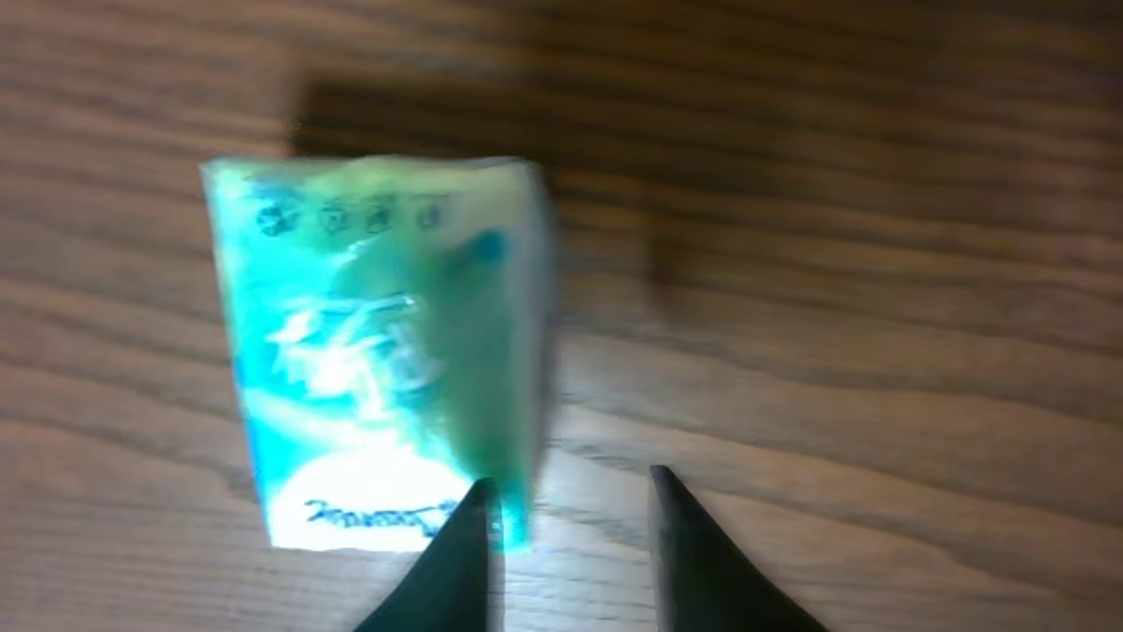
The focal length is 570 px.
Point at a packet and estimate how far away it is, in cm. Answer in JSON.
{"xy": [379, 251], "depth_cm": 8.8}
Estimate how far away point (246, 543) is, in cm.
14.1
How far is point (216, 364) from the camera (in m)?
0.127
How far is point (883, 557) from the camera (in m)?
0.142
